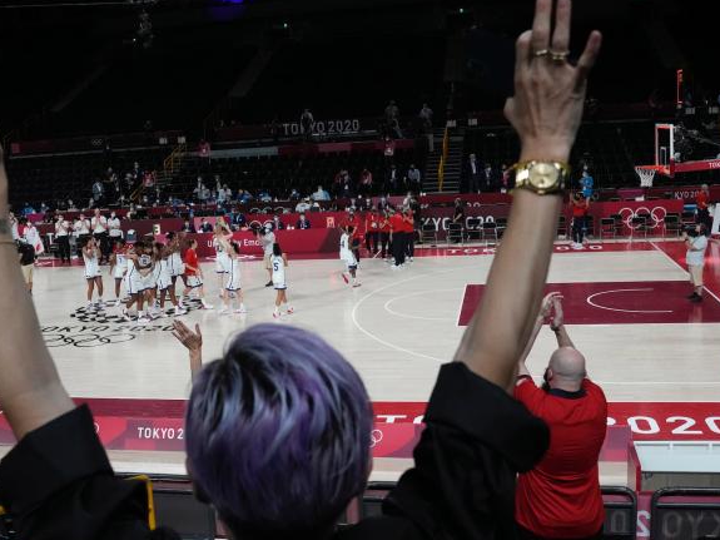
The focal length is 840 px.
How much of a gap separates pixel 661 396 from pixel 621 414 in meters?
1.02

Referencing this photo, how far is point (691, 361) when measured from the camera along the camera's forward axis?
530 inches

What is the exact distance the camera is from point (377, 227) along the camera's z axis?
2678cm

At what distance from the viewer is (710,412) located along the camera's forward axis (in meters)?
11.0

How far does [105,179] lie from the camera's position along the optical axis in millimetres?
38495

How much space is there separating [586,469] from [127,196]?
114 feet

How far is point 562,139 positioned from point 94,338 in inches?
634

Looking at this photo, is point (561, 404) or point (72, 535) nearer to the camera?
point (72, 535)

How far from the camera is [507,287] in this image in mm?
1519

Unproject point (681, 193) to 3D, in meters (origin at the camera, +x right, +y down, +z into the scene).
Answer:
(11.42, -2.73, 30.87)

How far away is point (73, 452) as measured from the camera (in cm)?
130

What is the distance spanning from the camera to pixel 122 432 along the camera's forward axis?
10.1m

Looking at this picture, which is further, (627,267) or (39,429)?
(627,267)

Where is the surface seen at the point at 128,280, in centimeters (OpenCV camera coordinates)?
(-510, 22, 1810)

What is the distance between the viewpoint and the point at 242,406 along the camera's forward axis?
1271mm

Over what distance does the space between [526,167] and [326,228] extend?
27618 mm

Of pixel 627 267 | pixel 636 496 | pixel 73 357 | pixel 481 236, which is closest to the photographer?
pixel 636 496

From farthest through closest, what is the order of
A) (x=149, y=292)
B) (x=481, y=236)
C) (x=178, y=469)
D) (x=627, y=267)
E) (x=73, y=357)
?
(x=481, y=236) → (x=627, y=267) → (x=149, y=292) → (x=73, y=357) → (x=178, y=469)

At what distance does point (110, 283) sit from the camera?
78.0 ft

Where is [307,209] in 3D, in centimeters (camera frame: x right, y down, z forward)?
(-201, -228, 3170)

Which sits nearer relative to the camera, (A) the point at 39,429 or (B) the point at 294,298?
(A) the point at 39,429

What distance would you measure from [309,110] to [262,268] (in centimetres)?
1687

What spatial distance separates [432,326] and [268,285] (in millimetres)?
7047
